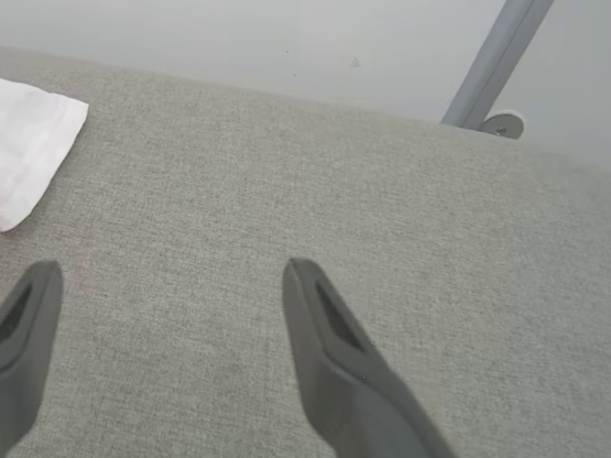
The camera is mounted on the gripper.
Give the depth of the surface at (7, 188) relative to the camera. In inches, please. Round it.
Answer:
Estimated at 9 in.
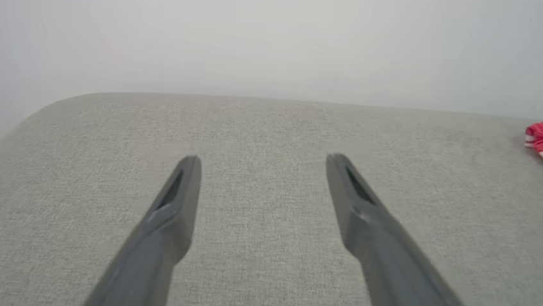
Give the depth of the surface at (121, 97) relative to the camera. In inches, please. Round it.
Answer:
Estimated at 19 in.
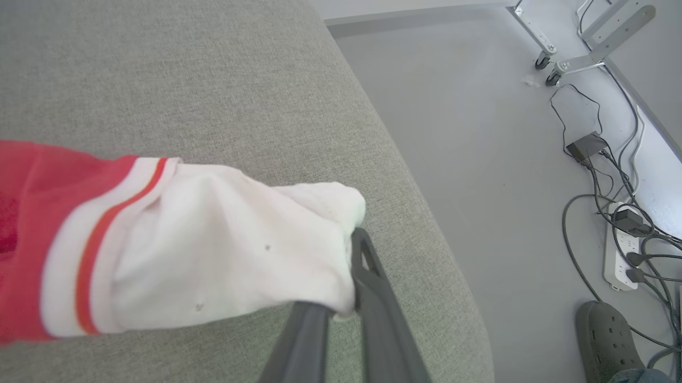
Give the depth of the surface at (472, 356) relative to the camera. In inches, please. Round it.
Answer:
Estimated at 7 in.
